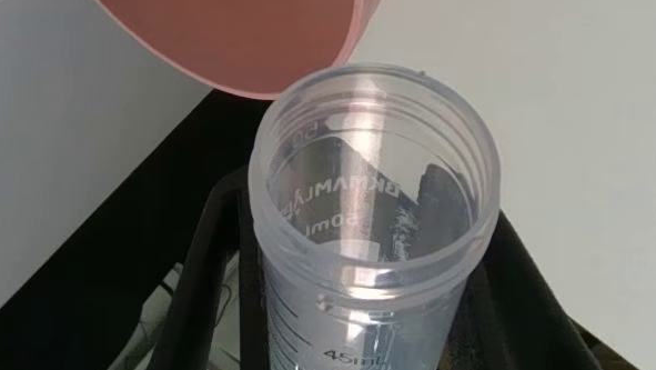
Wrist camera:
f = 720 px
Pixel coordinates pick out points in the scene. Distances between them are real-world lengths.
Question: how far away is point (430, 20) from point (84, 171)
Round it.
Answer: 45 cm

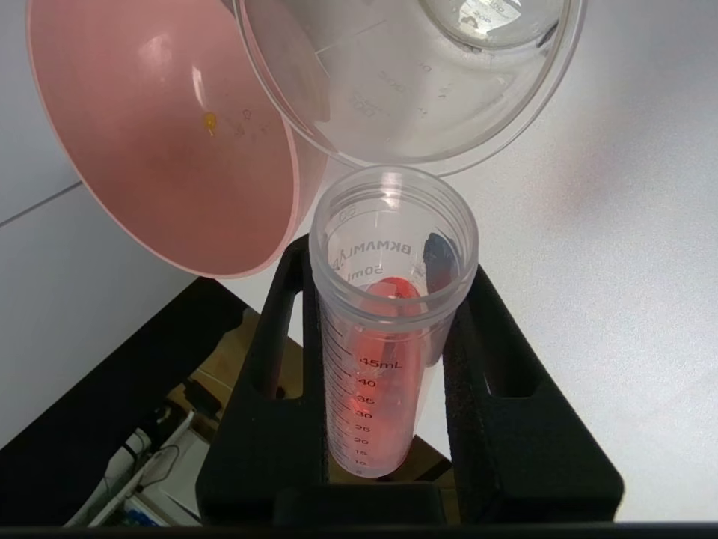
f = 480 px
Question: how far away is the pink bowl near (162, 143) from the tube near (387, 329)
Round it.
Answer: 23 cm

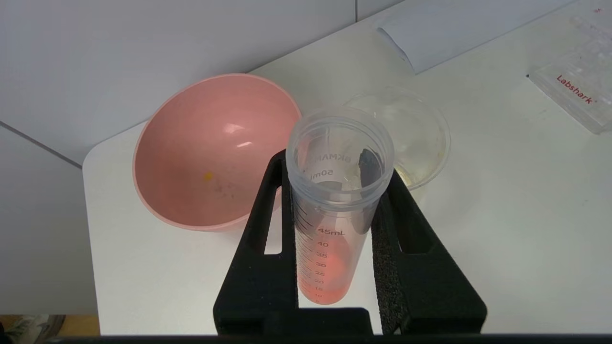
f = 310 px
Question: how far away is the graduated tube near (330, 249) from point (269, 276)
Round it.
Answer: 4 cm

